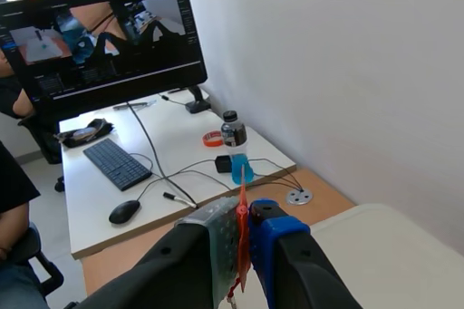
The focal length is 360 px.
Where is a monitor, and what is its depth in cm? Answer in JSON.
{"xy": [91, 49], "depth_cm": 116.8}
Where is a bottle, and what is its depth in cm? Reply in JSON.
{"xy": [234, 132], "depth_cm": 98.9}
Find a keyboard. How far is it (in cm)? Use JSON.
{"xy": [121, 168], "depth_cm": 122.7}
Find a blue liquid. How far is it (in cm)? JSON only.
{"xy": [240, 160], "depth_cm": 107.5}
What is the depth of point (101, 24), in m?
1.15
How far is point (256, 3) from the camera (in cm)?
104.0
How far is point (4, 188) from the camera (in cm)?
107.1
